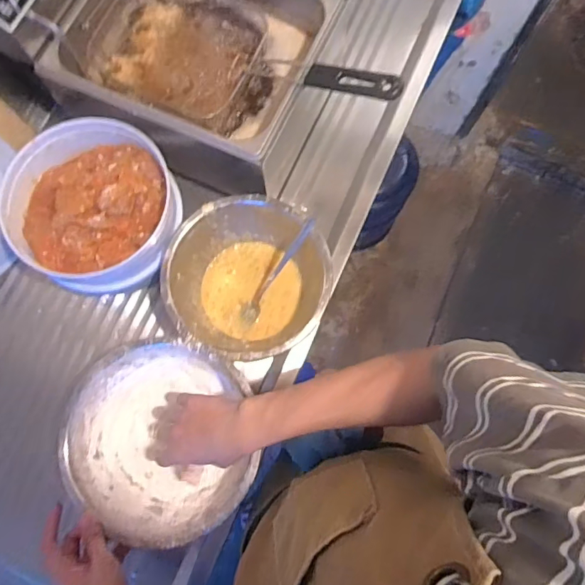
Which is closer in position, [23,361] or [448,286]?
[23,361]

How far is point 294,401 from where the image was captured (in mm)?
476

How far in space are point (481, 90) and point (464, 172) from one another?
31.3 cm

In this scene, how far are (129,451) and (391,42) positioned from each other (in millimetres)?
753

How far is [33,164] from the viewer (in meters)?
0.630

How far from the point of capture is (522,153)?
164.2 centimetres

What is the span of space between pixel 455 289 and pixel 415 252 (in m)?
0.189

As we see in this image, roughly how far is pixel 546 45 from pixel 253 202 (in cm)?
176.3

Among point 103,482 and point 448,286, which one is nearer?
point 103,482

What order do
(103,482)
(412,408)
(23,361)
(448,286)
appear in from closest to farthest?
(412,408) < (103,482) < (23,361) < (448,286)

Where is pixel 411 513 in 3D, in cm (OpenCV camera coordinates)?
(7.9, 14.6, 31.7)

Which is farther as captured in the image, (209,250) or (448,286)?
(448,286)

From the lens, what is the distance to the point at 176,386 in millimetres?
674

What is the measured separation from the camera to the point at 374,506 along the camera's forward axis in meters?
0.347

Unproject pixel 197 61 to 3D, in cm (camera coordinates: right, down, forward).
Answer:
(-13.7, -33.2, 69.2)

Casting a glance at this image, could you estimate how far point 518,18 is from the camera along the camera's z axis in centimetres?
108.5

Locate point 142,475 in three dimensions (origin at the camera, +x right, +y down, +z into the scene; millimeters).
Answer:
(-200, 245, 644)

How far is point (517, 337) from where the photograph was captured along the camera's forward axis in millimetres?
1582

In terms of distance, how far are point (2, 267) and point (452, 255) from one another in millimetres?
1274

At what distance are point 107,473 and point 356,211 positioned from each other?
49.8 centimetres

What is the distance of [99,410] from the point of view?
61.6 centimetres

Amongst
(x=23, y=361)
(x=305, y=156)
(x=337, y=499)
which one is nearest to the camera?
(x=337, y=499)

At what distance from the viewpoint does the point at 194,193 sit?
0.716 m
